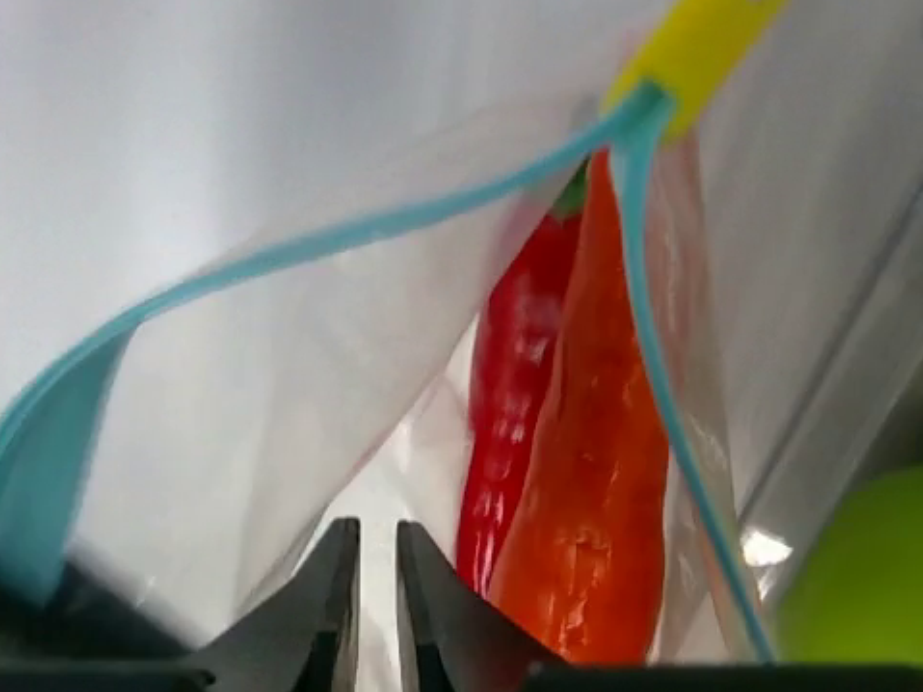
Do you have the zipper in sight? Reply YES or NO.

YES

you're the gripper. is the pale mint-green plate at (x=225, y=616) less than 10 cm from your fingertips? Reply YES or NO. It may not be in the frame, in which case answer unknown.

unknown

